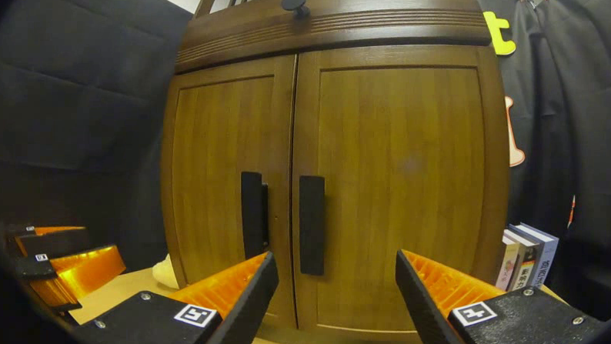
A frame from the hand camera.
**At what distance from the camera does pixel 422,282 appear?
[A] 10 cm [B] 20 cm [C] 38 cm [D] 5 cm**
[A]

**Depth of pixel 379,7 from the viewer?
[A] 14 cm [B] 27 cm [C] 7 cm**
[B]

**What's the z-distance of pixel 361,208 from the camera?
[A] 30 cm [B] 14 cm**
[A]

